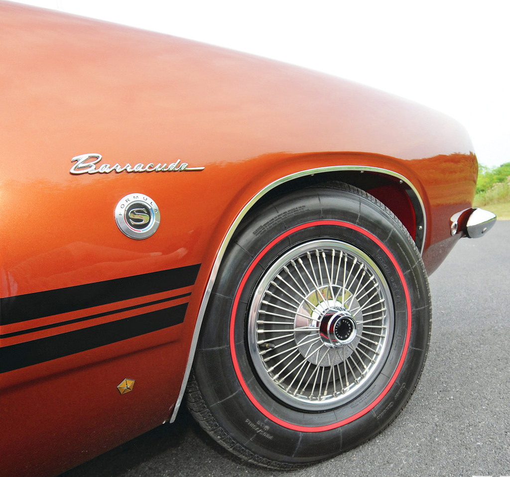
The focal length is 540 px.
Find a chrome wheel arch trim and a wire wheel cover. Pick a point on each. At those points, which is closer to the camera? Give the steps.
Chrome wheel arch trim: pixel (247, 210), depth ≈ 110.0 cm
Wire wheel cover: pixel (320, 325), depth ≈ 121.8 cm
Compare the depths: 110.0 < 121.8
Closer to the camera: chrome wheel arch trim
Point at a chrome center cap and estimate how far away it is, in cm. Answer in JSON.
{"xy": [337, 327], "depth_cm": 120.9}
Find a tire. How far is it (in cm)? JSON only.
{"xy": [312, 329], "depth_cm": 121.8}
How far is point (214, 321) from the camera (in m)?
1.10
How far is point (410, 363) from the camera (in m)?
1.31
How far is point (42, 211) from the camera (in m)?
0.90
